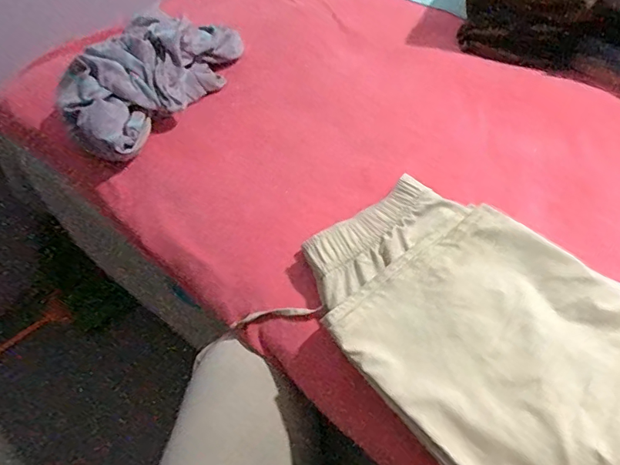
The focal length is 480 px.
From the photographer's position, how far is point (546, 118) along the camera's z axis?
73.1cm

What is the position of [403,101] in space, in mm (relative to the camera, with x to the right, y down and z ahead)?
(152, -214, 774)

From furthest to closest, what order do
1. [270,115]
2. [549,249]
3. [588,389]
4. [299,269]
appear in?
[270,115] > [299,269] > [549,249] > [588,389]

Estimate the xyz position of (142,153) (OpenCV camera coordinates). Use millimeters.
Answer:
(-235, -112, 716)

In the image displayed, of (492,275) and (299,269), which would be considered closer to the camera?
(492,275)

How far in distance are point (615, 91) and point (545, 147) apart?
0.668 ft

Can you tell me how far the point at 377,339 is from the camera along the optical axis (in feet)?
1.566

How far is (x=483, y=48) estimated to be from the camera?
2.832 feet

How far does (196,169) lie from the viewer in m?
0.704

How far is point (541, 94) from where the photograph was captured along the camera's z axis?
0.770 meters

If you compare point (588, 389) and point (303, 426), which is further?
point (303, 426)

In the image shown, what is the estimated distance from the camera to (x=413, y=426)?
0.434 m

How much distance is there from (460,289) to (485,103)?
403 mm

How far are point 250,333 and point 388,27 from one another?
70.3 cm

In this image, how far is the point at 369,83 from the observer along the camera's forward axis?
2.663ft

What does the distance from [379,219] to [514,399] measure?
9.65 inches

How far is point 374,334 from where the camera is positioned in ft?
1.576

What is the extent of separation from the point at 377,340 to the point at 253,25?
0.727m

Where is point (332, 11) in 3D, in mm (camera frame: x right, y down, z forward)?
(49, -467, 1019)

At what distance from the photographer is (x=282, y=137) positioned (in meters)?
0.727

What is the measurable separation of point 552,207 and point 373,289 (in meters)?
0.284

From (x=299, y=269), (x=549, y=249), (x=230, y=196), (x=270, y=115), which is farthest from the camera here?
(x=270, y=115)

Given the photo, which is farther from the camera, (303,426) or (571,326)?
(303,426)
